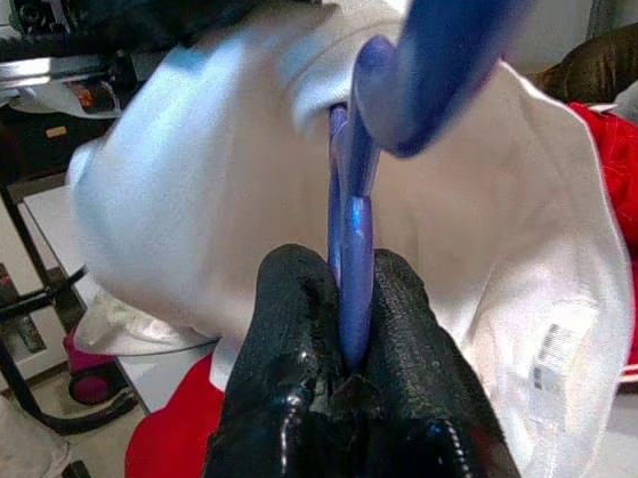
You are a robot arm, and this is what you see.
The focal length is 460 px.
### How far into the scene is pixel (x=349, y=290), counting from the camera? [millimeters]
about 72 mm

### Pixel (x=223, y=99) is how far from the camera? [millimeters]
about 101 mm

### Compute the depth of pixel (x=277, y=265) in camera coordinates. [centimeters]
about 7.9 cm

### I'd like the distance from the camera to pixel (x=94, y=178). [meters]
about 0.117 m

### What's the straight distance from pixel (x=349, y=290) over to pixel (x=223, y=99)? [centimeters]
about 5.5 cm

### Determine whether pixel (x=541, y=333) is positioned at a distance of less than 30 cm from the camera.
yes

